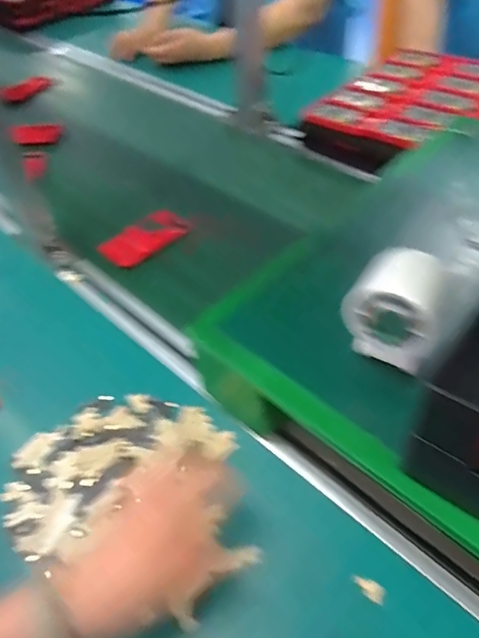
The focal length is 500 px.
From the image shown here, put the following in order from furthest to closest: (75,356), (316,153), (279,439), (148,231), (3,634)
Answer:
(75,356) → (316,153) → (148,231) → (279,439) → (3,634)

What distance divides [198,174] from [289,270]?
0.84m

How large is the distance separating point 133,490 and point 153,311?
357 mm

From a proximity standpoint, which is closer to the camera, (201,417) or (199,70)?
(201,417)

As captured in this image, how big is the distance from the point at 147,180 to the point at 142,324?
1.730ft

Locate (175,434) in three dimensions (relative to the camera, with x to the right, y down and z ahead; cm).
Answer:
(-6.5, 11.8, 50.6)

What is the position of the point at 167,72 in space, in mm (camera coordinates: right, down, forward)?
(-164, -562, 1140)

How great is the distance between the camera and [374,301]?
357 mm

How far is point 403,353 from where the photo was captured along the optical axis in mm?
370

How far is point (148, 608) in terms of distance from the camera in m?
0.39

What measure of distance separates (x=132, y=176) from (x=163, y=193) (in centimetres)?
10.6

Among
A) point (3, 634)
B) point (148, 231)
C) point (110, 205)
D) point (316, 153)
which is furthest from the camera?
point (110, 205)

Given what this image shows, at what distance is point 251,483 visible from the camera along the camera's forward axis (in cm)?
47.6

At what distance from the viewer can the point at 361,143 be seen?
791mm

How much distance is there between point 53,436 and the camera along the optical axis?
0.52 meters

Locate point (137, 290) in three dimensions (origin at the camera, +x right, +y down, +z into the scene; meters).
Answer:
(-0.150, -0.042, 0.735)

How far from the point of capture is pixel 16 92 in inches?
41.15

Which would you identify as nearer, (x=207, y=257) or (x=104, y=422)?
(x=104, y=422)

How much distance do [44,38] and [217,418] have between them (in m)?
1.45

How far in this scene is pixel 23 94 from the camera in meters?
1.06

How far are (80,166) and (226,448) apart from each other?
74.2cm

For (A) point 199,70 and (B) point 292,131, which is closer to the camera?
(B) point 292,131

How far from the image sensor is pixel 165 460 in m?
0.49
